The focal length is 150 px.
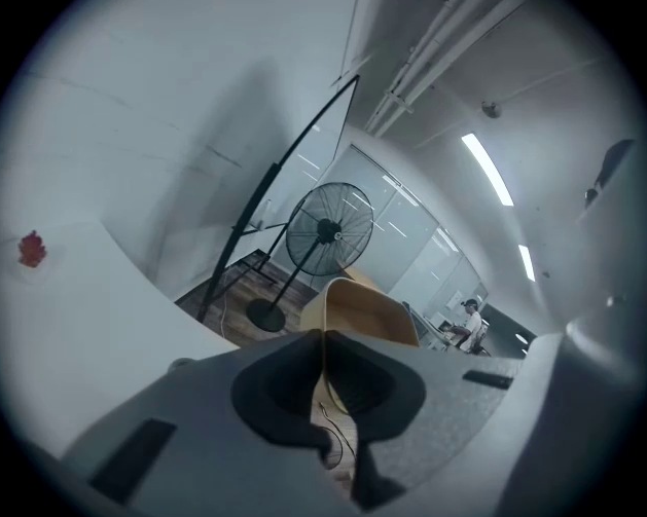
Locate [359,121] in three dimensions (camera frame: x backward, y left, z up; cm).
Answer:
(-199.5, -58.5, 223.1)

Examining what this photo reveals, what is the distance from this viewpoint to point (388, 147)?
2143mm

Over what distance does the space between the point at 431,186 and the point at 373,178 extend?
116.3 centimetres

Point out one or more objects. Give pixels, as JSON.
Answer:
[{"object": "seated person", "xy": [470, 318]}]

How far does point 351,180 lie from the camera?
2.290 metres

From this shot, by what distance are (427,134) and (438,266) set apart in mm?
2610

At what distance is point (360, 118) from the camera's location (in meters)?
1.977

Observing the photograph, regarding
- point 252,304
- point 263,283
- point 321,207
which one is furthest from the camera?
point 263,283

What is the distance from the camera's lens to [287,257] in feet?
8.565

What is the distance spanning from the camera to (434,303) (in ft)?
10.122

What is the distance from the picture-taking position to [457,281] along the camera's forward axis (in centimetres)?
296.9

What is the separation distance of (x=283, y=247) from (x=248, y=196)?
1.498 m

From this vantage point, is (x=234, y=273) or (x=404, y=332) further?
(x=234, y=273)

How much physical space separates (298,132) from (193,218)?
1.026 meters

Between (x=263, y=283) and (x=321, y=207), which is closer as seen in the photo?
(x=321, y=207)

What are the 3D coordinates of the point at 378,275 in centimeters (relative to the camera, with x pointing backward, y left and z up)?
(-277.2, -101.1, -32.6)

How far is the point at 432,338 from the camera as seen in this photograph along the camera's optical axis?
3259 mm

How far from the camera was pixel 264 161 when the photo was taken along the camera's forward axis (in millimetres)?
956
